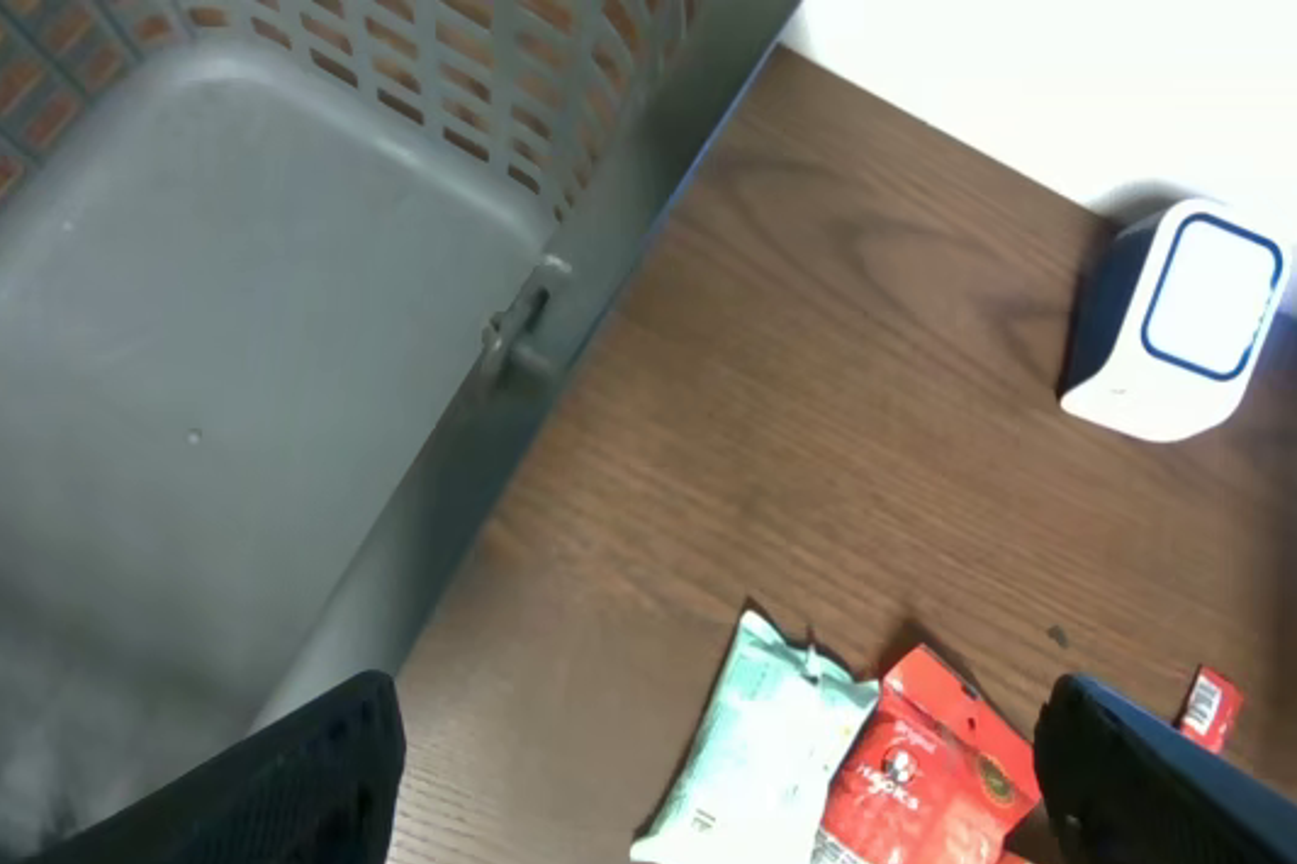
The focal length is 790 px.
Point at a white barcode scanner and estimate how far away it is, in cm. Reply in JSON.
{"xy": [1181, 293], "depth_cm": 44.3}
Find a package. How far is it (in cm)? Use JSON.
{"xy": [738, 818], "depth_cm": 38.1}
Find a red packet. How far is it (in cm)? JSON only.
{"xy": [1213, 702], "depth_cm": 48.4}
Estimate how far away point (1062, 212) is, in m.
0.527
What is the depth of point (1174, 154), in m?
0.467
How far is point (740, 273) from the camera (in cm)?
46.4
